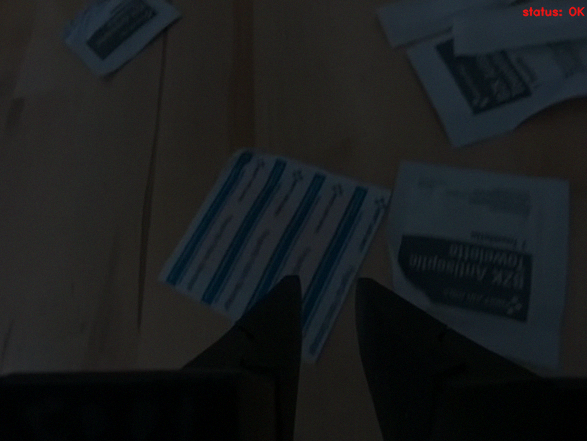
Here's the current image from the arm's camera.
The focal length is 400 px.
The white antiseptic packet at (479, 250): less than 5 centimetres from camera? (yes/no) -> No
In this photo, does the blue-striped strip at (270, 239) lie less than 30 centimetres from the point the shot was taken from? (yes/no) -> Yes
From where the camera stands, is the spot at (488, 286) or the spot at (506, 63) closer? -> The spot at (488, 286)
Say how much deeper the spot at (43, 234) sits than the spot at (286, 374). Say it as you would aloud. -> Nine centimetres
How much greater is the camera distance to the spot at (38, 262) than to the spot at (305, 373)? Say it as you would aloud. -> Four centimetres
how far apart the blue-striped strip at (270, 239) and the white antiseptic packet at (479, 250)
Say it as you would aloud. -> Seven centimetres
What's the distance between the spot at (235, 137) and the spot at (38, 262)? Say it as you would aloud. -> Nine centimetres
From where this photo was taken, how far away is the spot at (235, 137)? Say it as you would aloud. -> Sixteen centimetres
